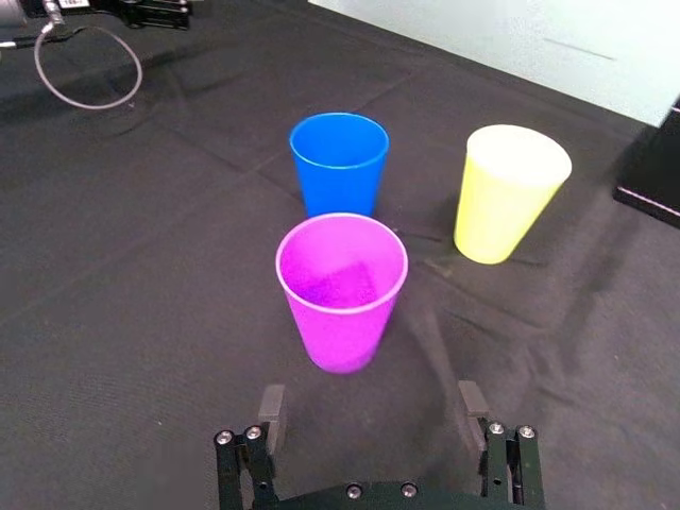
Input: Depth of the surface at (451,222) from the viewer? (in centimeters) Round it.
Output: 34 cm
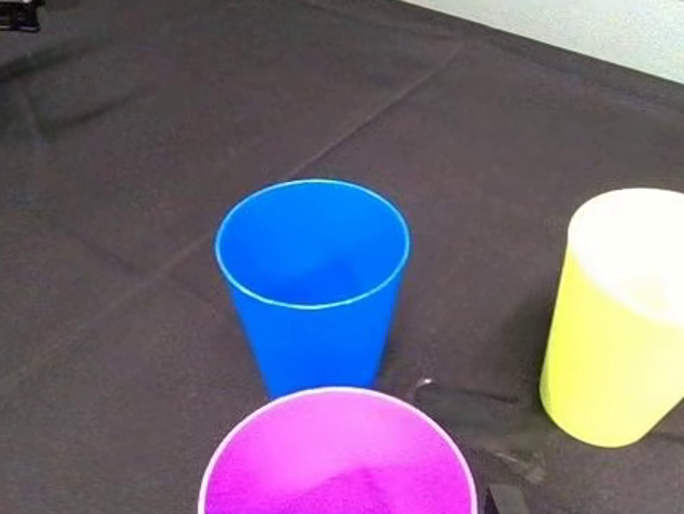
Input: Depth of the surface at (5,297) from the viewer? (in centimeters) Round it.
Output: 31 cm
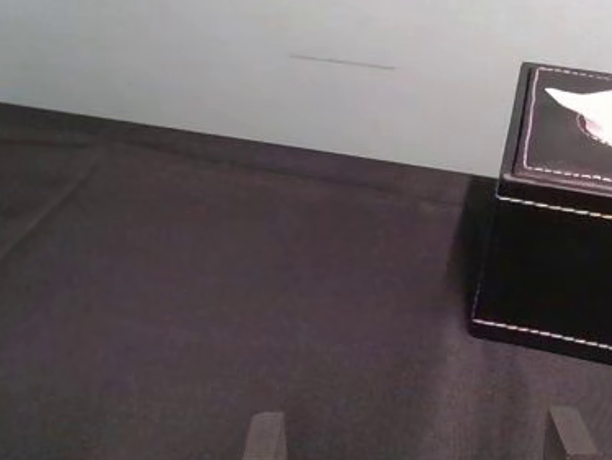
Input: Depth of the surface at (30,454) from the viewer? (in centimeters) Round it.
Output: 28 cm
